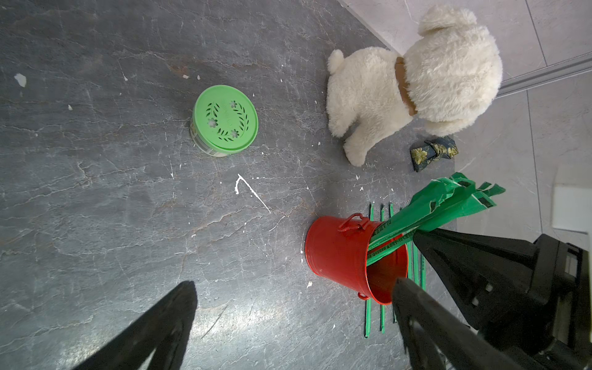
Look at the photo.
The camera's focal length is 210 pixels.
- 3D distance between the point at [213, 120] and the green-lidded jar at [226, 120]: 1.2 centimeters
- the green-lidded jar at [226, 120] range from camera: 21.8 centimeters
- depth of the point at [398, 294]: 9.3 centimeters
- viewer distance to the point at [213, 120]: 21.2 centimeters
